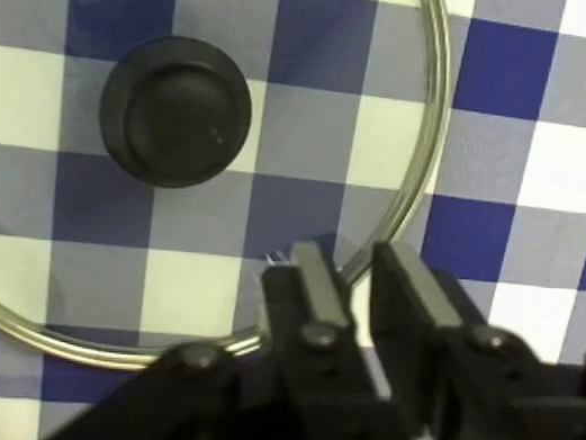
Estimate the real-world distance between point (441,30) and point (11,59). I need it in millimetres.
183 millimetres
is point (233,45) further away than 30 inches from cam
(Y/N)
N
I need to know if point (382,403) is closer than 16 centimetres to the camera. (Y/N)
Y
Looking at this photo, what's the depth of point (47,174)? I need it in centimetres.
35.0 centimetres
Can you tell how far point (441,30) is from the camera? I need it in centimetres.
36.4 centimetres
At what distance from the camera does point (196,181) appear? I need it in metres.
0.318 metres
